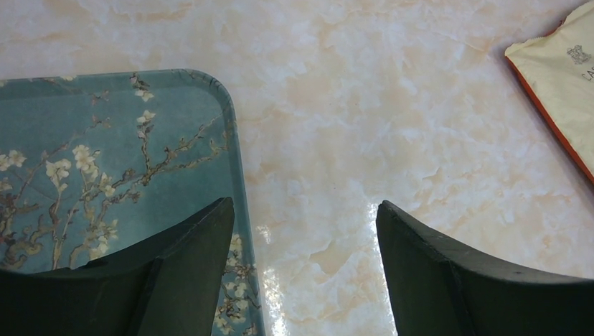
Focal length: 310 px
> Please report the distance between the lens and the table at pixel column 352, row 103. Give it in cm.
33.8 cm
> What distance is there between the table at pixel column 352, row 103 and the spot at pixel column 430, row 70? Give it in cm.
11.0 cm
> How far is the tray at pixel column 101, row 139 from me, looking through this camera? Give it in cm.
28.4 cm
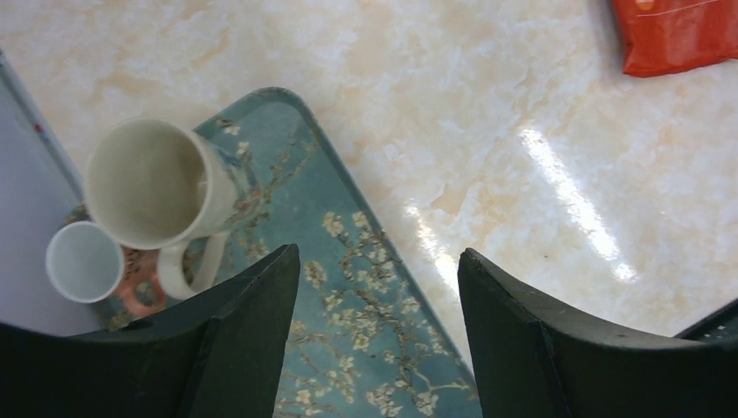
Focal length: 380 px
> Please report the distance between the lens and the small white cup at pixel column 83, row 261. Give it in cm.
33.0 cm
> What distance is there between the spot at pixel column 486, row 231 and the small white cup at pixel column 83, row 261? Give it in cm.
38.0 cm
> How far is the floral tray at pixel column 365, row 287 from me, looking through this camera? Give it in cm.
39.0 cm
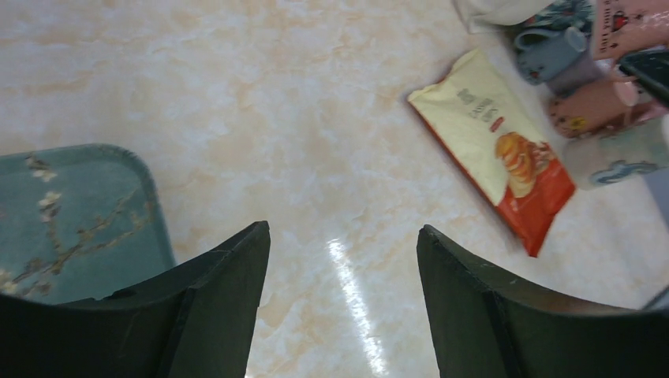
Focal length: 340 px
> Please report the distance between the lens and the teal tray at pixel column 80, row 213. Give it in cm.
29.8 cm
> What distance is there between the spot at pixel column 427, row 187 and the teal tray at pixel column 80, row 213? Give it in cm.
38.7 cm
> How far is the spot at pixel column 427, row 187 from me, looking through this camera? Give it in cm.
46.4 cm
